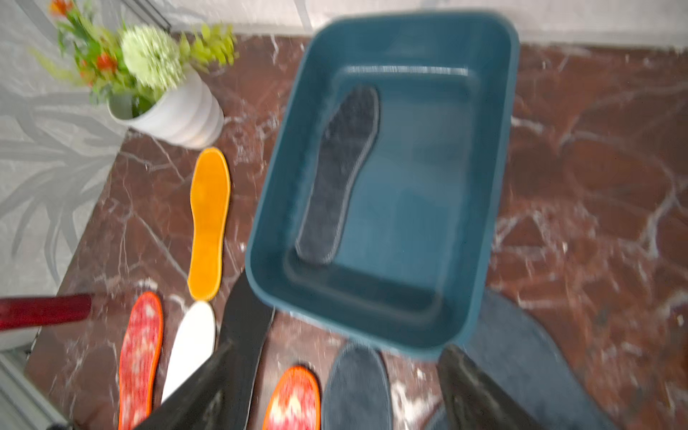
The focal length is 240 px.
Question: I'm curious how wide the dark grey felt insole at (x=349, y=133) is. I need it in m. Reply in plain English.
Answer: The dark grey felt insole at (x=349, y=133) is approximately 0.059 metres in width.

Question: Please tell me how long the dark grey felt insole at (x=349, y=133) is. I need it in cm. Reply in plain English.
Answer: Tip to tip, the dark grey felt insole at (x=349, y=133) measures about 25.1 centimetres.

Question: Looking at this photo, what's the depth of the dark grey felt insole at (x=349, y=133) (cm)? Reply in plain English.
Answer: The z-distance from the camera to the dark grey felt insole at (x=349, y=133) is 34.4 centimetres.

